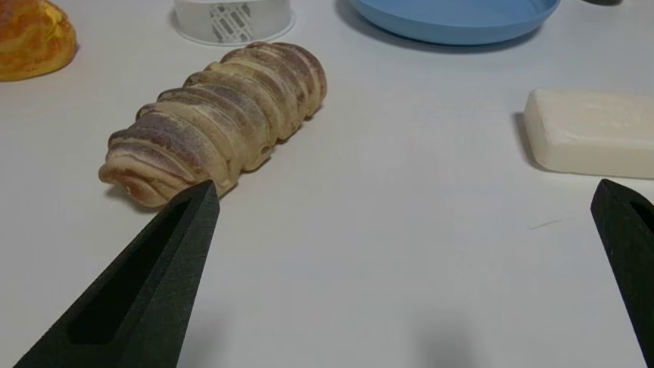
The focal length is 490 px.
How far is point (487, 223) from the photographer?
0.840ft

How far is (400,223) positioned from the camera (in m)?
0.257

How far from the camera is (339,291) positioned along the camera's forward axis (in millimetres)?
224

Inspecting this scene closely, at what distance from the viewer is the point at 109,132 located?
1.066 feet

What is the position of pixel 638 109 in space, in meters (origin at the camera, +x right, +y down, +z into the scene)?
(0.192, -0.046, 0.291)

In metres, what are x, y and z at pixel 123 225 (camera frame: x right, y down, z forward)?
(-0.105, 0.022, 0.260)

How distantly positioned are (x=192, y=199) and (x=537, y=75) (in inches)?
13.62

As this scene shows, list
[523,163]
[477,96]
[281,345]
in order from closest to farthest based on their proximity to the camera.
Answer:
[281,345], [523,163], [477,96]

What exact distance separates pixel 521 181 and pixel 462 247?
0.229 ft

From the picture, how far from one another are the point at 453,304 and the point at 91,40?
37.1cm

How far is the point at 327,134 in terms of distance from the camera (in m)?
0.320

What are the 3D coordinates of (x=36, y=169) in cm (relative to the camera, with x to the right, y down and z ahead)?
(-16.7, -0.8, 29.5)

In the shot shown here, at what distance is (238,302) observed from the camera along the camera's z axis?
221 mm

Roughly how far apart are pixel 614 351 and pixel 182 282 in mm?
187

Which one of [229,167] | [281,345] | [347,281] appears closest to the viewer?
[281,345]

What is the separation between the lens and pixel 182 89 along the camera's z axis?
0.924 ft

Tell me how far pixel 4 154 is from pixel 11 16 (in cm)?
10.6

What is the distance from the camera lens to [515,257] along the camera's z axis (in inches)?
9.35

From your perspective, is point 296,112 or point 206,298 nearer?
point 206,298

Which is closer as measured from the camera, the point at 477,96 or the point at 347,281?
the point at 347,281

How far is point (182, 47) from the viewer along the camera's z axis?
1.366 ft

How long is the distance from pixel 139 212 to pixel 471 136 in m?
0.205

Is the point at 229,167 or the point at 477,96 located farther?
the point at 477,96
